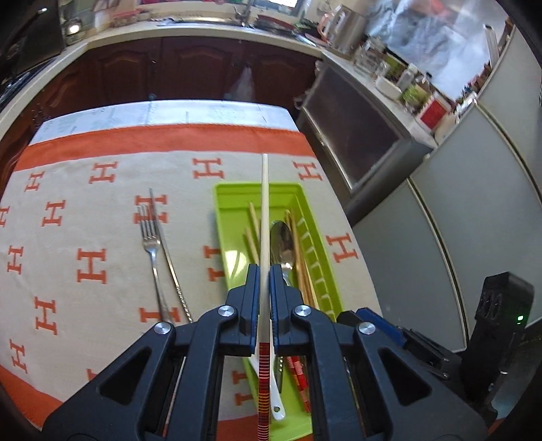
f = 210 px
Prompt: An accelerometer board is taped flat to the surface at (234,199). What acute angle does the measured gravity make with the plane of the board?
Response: 9°

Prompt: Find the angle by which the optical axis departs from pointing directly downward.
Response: 35°

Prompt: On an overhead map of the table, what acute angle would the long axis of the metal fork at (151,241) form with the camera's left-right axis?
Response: 65°

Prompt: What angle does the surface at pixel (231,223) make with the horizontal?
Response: 1°

